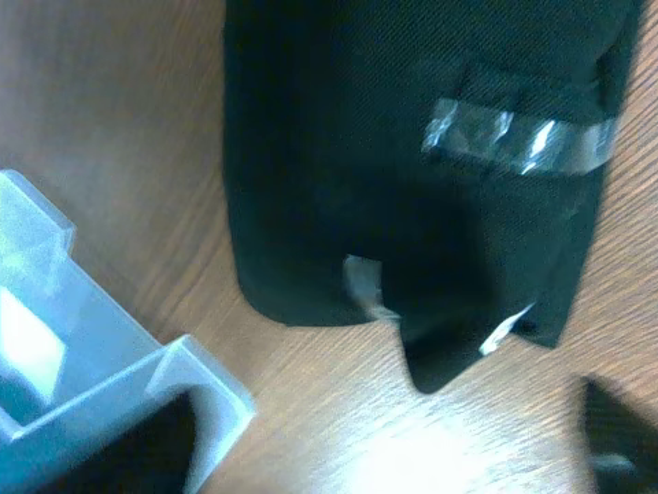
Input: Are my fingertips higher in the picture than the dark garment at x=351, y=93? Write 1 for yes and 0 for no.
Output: 0.
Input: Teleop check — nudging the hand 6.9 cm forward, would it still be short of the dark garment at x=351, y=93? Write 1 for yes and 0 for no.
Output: 1
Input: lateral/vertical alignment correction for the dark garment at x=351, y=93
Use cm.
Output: The move is 0.8 cm to the left and 5.4 cm up.
